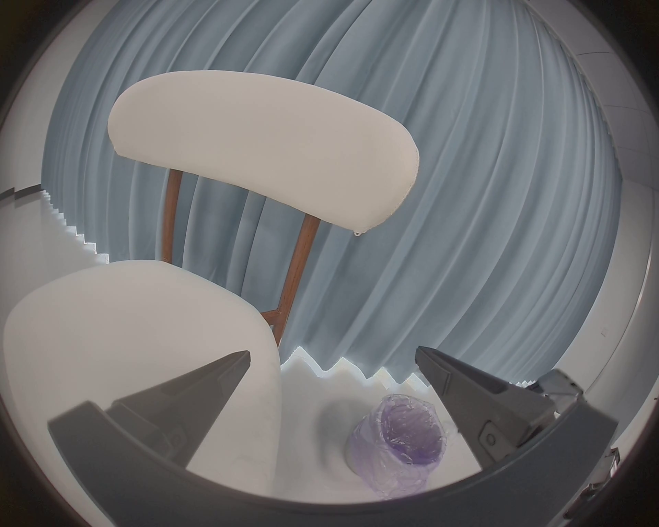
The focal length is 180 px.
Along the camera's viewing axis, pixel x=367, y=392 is 25.7 inches out.
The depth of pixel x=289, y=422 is 17.7 inches.
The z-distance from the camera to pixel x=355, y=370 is 29.4 inches.
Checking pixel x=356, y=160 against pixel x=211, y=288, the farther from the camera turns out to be pixel x=211, y=288.
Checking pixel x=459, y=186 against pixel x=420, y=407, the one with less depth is pixel x=420, y=407.
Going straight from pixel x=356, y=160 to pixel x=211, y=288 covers 11.7 inches.
